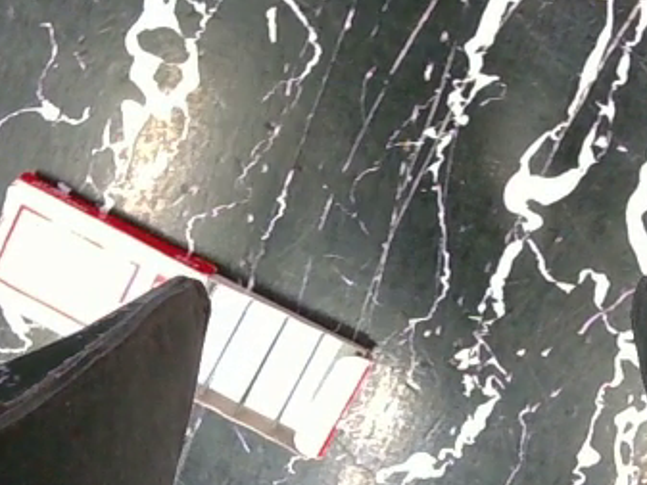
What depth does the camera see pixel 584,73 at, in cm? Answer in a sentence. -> From the viewpoint of this photo, pixel 584,73 is 22.9 centimetres away.
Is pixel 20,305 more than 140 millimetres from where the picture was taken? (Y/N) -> Y.
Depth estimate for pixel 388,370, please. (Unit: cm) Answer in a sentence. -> From the viewpoint of this photo, pixel 388,370 is 25.3 centimetres away.
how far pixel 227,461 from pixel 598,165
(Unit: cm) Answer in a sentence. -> The vector from pixel 227,461 to pixel 598,165 has a length of 15.9 centimetres.
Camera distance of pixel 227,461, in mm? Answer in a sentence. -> Pixel 227,461 lies at roughly 266 millimetres from the camera.
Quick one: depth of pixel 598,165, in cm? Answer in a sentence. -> Pixel 598,165 has a depth from the camera of 23.3 centimetres.
